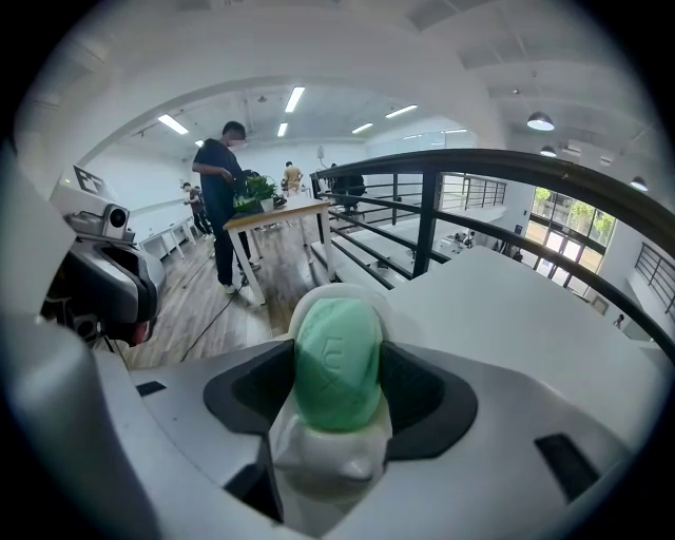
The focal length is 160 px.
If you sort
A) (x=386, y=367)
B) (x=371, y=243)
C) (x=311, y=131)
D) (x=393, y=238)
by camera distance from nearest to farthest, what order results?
(x=386, y=367) < (x=393, y=238) < (x=371, y=243) < (x=311, y=131)

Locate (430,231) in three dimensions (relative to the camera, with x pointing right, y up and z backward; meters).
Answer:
(0.398, 0.151, -0.611)

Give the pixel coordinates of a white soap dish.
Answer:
(319,456)

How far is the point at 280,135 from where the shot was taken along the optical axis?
4.146 m

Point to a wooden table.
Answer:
(276, 216)

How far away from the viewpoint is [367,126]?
15.542 feet

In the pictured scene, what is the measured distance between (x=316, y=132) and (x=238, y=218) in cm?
542.6

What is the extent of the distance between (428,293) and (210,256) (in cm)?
361.9

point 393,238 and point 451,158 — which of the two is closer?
point 451,158

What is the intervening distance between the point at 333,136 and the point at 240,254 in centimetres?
588.3

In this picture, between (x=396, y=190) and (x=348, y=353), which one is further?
(x=396, y=190)

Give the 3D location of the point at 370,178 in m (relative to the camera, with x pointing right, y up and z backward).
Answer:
(0.988, 2.610, -4.298)

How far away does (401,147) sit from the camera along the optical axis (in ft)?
14.708

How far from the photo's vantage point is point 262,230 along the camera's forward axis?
11.896 feet

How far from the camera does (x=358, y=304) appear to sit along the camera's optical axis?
98 mm

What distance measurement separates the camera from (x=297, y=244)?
2.629 m

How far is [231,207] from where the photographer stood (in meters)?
1.270

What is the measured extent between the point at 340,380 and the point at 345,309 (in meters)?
0.042

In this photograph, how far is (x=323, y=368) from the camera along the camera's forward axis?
83 millimetres

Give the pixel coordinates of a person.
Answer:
[218,190]
